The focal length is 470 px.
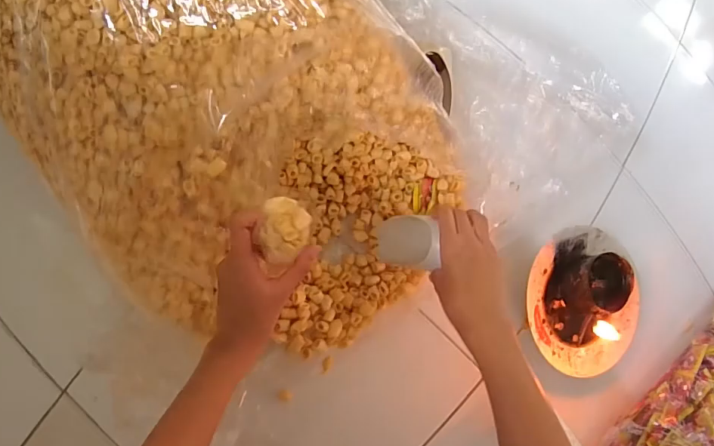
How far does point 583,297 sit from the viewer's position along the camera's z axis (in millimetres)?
522

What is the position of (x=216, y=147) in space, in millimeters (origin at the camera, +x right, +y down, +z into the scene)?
(-142, -81, 462)

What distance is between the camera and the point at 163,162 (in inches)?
17.20

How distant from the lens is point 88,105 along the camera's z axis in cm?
39.5

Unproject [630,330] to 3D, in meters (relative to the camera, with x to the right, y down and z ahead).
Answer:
(0.399, 0.132, 0.568)

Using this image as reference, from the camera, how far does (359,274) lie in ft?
1.79

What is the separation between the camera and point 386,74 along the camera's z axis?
1.687 ft

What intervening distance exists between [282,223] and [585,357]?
0.46 metres

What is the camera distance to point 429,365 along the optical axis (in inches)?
21.34

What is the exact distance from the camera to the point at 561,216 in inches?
23.58

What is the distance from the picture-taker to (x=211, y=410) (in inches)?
13.35

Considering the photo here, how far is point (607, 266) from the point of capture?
53.3 cm

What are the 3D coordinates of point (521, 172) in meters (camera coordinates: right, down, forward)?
(0.210, -0.069, 0.561)
